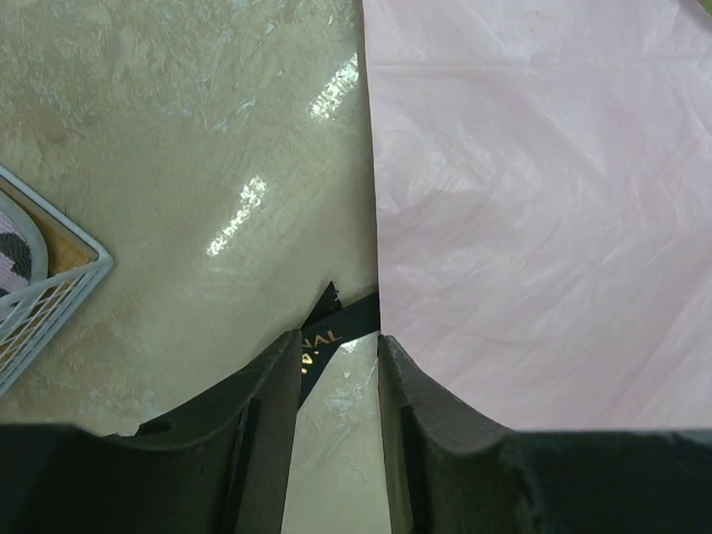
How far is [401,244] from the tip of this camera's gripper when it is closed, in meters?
0.088

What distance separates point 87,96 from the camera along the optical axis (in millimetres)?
214

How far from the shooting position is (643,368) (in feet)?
0.882

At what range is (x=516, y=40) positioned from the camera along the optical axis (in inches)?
8.44

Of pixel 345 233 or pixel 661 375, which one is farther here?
pixel 661 375

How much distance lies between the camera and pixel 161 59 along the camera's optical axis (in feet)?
0.696

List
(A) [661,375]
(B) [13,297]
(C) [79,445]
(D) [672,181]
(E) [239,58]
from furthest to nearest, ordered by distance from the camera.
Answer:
(A) [661,375], (D) [672,181], (E) [239,58], (B) [13,297], (C) [79,445]

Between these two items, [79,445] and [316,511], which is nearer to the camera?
[79,445]

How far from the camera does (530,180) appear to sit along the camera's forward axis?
224mm

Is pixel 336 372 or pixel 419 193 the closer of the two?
pixel 419 193

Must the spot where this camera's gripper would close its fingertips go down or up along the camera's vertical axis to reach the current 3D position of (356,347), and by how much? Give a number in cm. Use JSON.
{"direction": "down", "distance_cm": 2.1}

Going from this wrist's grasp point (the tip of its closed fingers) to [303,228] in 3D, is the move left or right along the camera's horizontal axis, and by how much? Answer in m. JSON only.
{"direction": "left", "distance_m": 0.025}

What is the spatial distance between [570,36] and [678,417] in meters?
0.246

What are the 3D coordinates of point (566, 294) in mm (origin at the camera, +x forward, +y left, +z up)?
(245, -116, -13)

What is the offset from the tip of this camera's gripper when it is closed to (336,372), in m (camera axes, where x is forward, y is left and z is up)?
(0.111, 0.008, -0.036)

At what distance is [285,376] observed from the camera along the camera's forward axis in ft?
0.356

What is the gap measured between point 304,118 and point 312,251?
0.070 meters

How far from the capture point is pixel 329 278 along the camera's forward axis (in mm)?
244

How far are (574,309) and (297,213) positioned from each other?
16.7 centimetres

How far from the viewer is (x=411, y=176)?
21.4cm

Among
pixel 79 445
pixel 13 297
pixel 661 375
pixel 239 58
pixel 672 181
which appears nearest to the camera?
pixel 79 445

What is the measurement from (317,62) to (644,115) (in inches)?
6.89

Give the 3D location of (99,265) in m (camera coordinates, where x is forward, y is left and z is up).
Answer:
(0.214, 0.131, 0.003)

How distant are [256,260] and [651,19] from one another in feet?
0.789

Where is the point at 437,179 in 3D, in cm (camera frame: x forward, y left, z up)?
(21.7, -3.7, 4.5)

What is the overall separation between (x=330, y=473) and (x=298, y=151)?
0.651ft

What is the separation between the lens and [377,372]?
0.856ft
